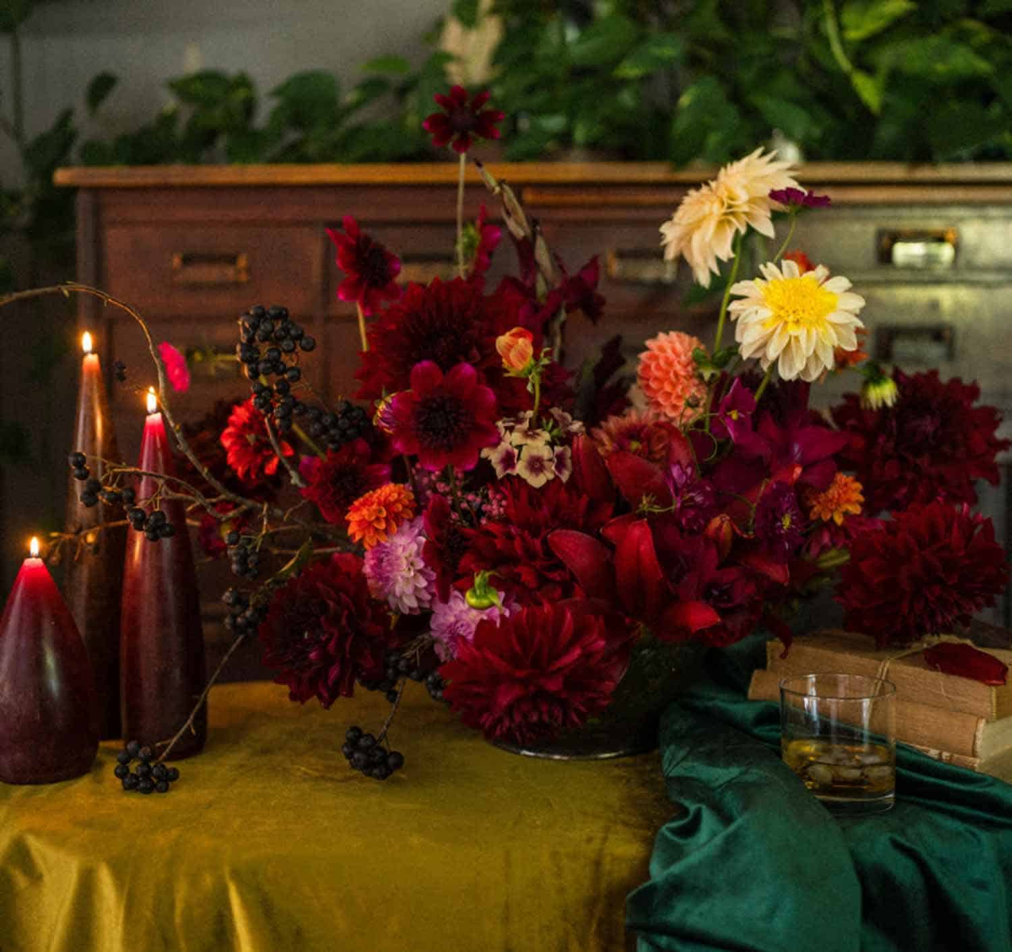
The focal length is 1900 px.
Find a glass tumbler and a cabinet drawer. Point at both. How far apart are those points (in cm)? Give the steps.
Glass tumbler: at (841, 739), depth ≈ 129.3 cm
Cabinet drawer: at (214, 267), depth ≈ 267.3 cm
Gap across the image ≈ 79.4 cm
Depth gap = 267.3 − 129.3 = 138.0 cm
Distance = √(gap across the image² + depth gap²) = √(79.4² + 138.0²) = 159.2 cm
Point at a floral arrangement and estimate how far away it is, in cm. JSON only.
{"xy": [579, 469], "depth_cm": 134.6}
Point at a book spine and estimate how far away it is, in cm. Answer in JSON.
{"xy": [907, 721], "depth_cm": 138.0}
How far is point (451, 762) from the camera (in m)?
1.40
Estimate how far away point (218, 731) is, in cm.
147.9
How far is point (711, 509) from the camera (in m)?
1.33
